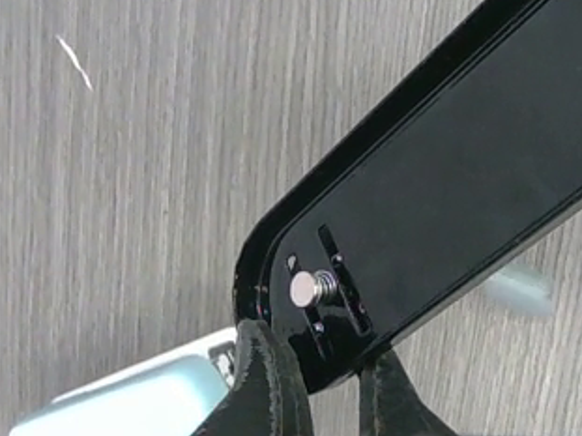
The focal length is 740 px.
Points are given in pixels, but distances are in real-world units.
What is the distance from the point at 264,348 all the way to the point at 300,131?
0.160 metres

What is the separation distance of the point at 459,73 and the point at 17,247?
0.256m

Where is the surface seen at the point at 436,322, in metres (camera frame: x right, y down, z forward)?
(0.055, 0.039, 0.271)

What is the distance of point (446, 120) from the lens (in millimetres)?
116

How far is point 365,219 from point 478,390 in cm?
16.3

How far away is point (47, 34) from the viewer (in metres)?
0.306

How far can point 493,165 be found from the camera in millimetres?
112

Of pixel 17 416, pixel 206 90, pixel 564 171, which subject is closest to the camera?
pixel 564 171

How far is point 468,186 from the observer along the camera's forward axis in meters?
0.115

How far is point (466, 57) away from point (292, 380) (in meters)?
0.057

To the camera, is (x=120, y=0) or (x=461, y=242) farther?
(x=120, y=0)

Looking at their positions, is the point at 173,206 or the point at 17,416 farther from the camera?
the point at 17,416

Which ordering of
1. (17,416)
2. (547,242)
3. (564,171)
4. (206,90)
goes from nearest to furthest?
1. (564,171)
2. (547,242)
3. (206,90)
4. (17,416)

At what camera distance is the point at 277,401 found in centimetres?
10.4

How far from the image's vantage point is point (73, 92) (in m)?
0.305

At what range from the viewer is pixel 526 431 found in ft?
0.868

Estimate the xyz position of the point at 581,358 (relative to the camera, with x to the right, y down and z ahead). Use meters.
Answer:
(0.105, 0.051, 0.256)

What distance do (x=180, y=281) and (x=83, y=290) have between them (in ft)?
0.150

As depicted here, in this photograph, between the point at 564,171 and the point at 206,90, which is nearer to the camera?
the point at 564,171

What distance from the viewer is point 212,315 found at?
0.981 feet

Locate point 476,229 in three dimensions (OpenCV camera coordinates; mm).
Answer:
(29, 2, 115)

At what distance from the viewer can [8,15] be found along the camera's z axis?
310 millimetres

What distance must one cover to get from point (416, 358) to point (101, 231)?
0.138 m
